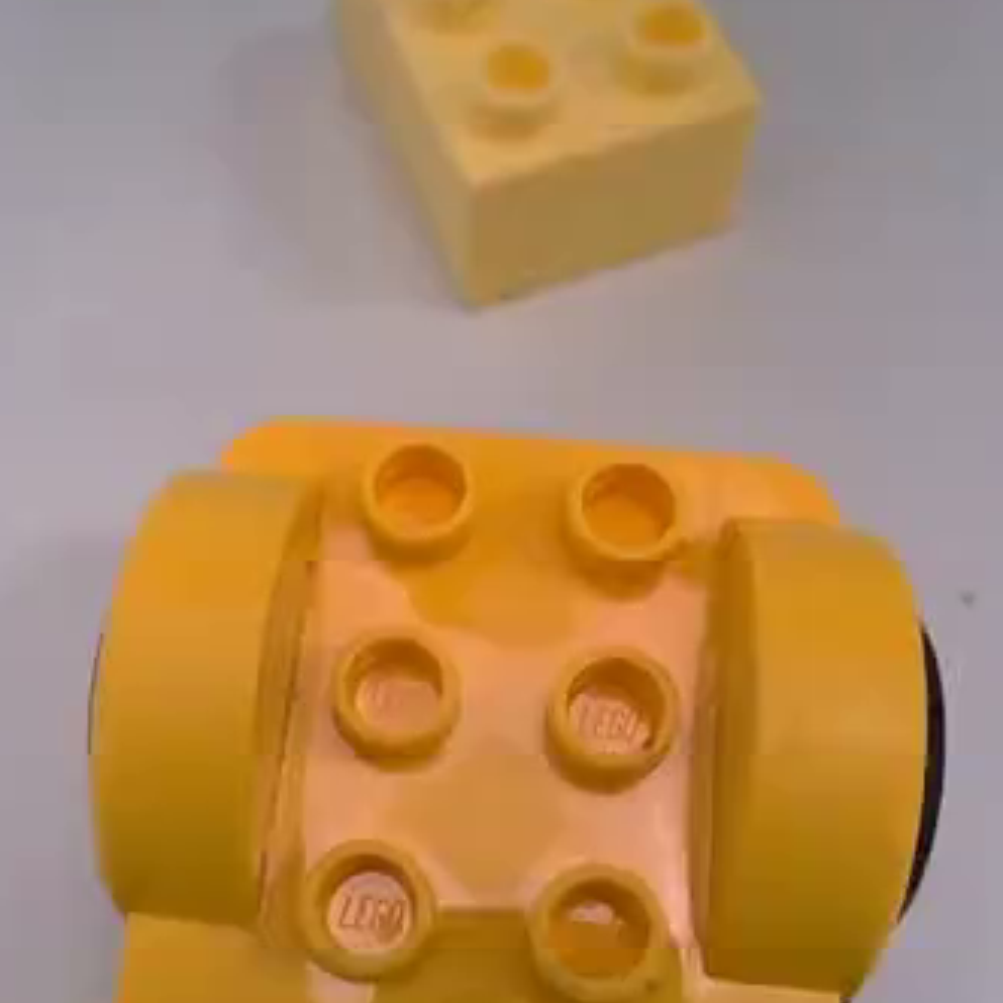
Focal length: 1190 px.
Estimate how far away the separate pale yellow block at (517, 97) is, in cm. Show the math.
True span ≈ 3.7 cm
Edge pixels: (389, 140), (719, 30)
Span in pixels = √((719 − 389)² + (140 − 30)²) = 348 px
Distance = focal length × true span / span in pixels = 1190 × 3.7 / 348 = 12.7 cm
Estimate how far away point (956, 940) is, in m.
0.105
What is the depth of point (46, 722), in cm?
11.4
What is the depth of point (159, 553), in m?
0.081
